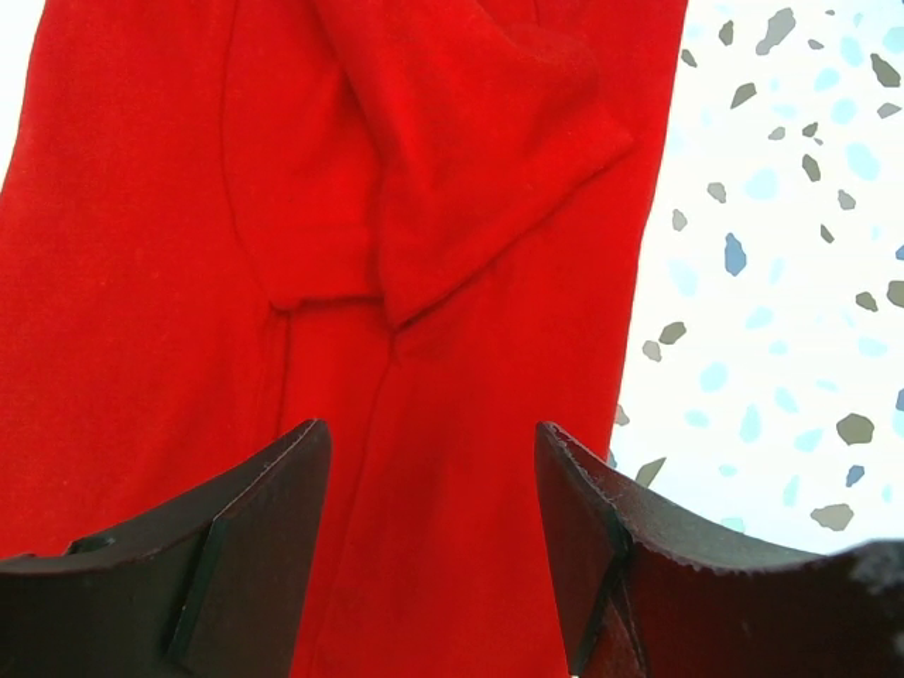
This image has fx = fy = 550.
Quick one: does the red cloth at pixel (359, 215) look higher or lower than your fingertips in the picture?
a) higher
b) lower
a
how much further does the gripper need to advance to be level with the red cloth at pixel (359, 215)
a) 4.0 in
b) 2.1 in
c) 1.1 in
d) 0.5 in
a
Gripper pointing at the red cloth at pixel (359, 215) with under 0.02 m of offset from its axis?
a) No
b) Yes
a
